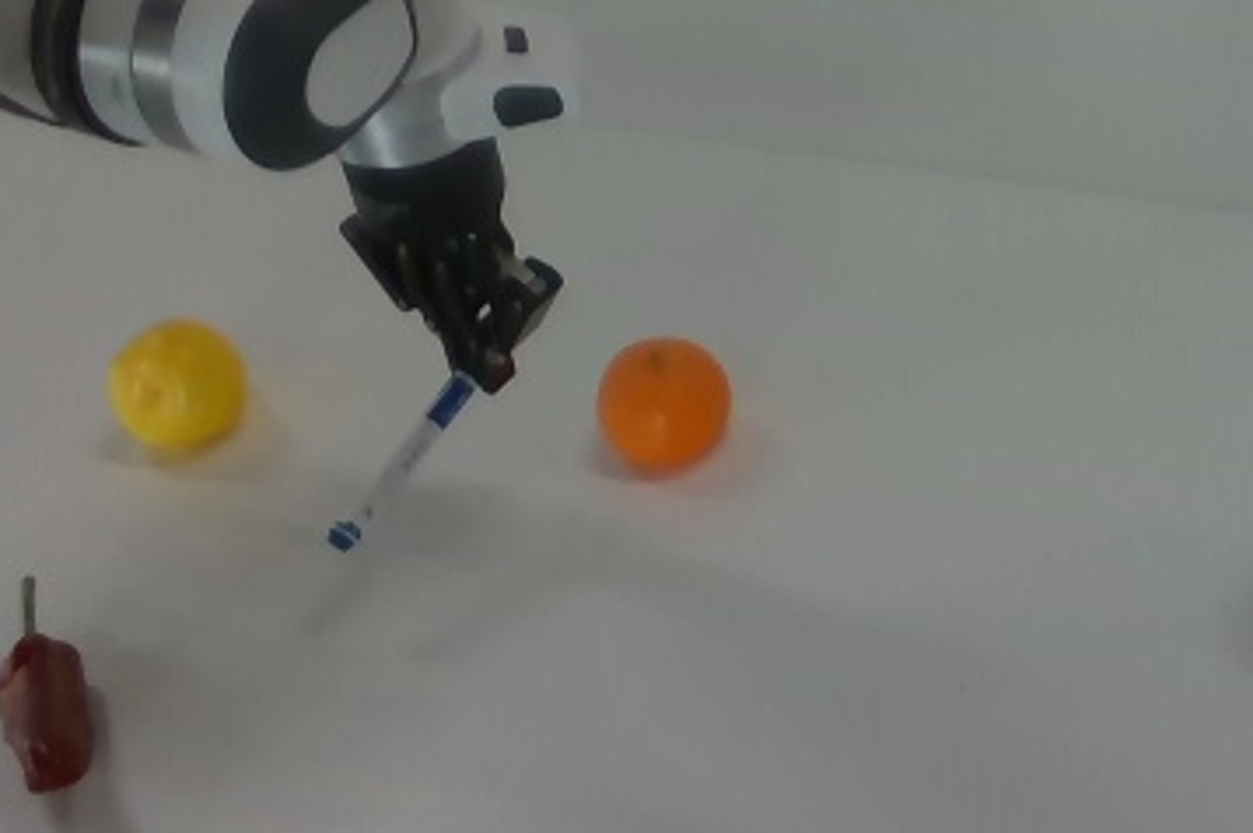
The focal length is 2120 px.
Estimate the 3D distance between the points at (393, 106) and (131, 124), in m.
0.124
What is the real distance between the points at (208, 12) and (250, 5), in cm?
1.8
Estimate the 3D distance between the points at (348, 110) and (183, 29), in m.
0.074
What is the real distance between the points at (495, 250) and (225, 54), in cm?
23.5
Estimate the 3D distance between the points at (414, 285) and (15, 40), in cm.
26.7
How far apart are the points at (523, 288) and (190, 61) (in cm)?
24.3
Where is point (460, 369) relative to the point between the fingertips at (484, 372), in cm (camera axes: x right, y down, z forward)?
-1.2, -0.2, -0.5
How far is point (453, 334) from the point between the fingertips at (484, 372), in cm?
3.2
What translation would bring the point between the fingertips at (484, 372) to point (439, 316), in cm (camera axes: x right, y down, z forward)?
-1.7, -3.1, -3.4
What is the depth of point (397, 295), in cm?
113.6
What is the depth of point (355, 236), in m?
1.121
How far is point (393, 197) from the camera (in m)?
1.031
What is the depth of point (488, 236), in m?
1.066
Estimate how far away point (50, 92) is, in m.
0.905
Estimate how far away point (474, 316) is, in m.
1.105
